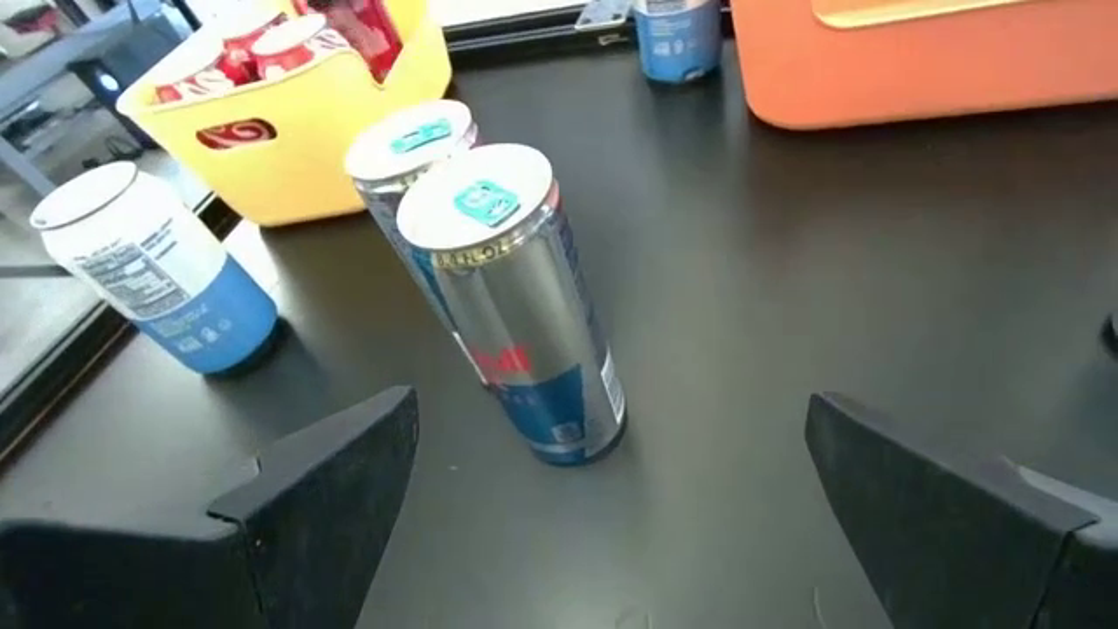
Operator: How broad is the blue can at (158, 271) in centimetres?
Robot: 6.4
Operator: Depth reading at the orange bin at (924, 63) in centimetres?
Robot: 31.8
